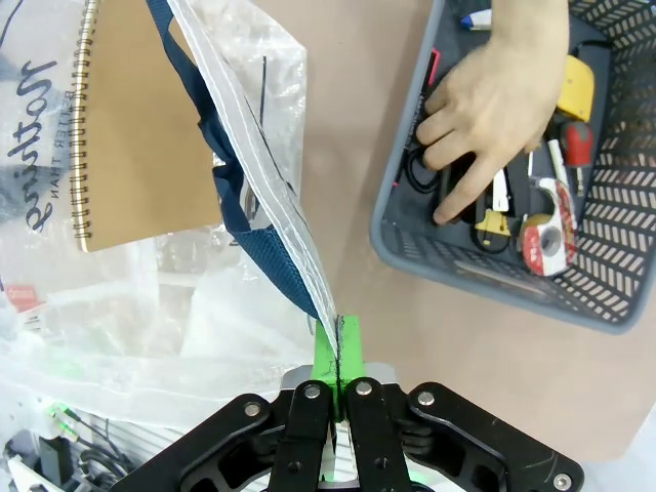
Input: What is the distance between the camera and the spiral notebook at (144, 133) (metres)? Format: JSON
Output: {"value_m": 0.257}
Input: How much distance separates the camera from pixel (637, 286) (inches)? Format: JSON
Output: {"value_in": 8.8}
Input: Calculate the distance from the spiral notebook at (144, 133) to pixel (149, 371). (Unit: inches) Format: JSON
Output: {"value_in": 10.8}
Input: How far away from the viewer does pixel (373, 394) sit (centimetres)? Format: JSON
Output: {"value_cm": 9.6}
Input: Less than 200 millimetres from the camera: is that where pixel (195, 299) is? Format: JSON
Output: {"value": false}
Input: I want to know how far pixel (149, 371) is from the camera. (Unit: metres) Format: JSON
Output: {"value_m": 0.386}
